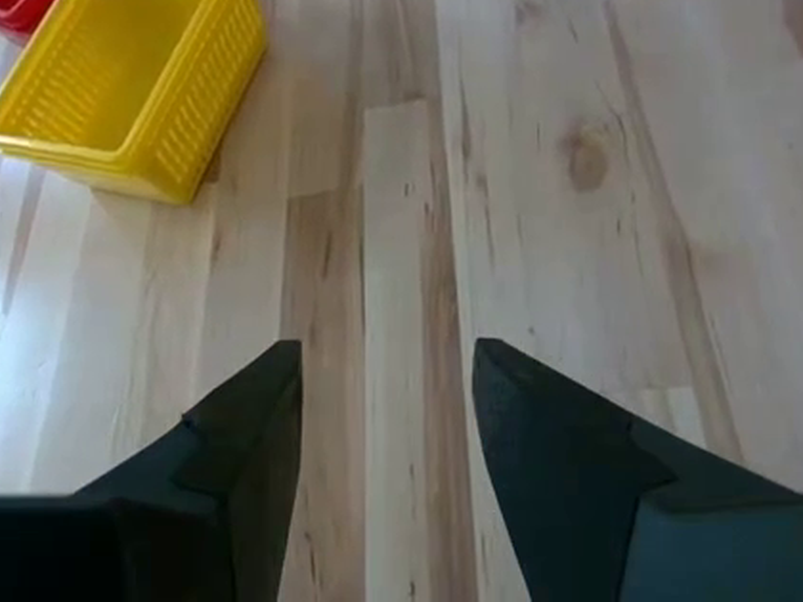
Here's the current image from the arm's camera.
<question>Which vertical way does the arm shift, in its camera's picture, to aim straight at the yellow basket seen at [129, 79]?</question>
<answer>up</answer>
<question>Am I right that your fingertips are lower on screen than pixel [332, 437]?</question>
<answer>no</answer>
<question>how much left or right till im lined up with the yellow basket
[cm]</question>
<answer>15.4 left</answer>
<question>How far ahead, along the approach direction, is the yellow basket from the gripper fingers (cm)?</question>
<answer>33.8</answer>
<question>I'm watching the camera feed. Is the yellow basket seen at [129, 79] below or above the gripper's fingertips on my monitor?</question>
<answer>above</answer>
